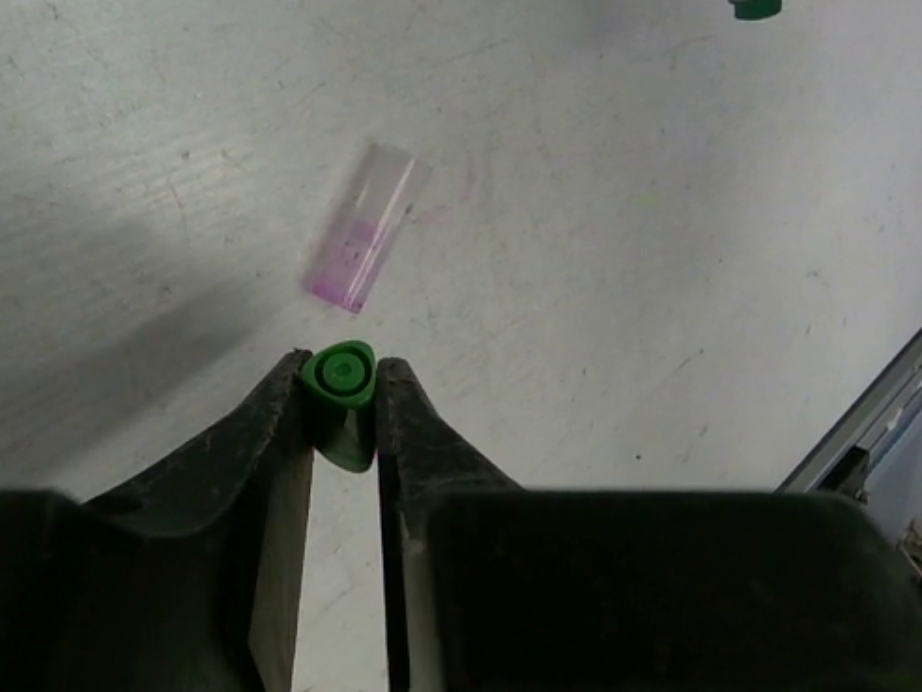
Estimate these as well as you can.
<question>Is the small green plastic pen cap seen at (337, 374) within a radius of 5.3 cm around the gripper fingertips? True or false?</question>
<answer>true</answer>
